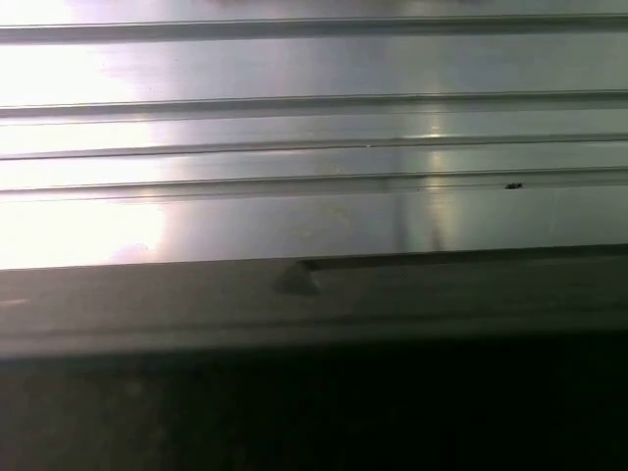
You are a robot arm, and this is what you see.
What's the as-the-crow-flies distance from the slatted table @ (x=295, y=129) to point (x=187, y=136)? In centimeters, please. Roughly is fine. I get 5 centimeters.
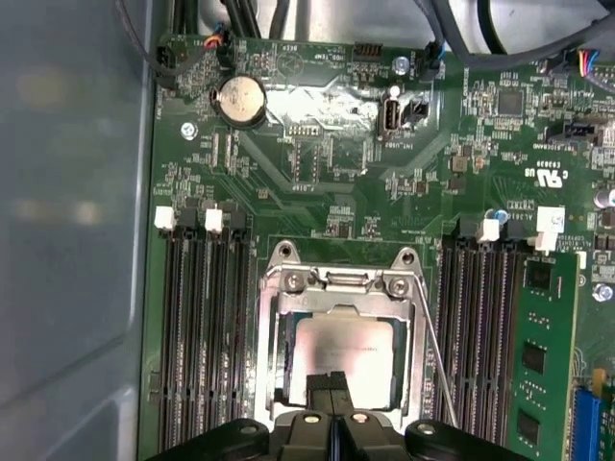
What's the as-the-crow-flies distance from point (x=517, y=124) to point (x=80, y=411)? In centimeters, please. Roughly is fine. I get 21 centimeters.
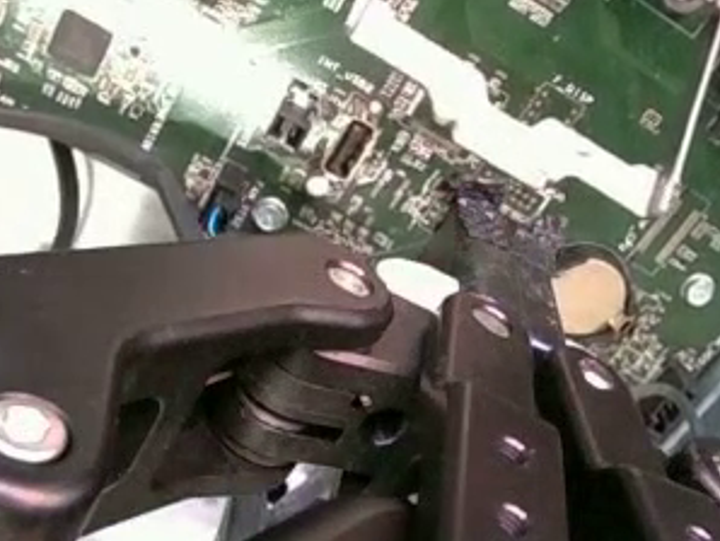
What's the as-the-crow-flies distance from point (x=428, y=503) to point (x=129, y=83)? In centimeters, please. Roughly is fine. I get 15 centimeters.
